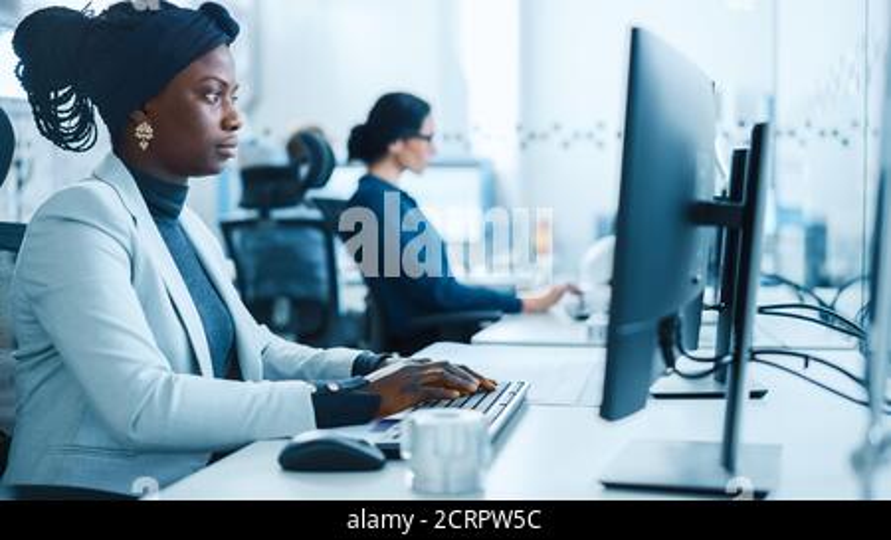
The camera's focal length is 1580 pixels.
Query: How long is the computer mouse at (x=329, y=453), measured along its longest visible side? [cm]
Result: ~11 centimeters
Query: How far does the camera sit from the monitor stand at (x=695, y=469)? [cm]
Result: ~175 centimeters
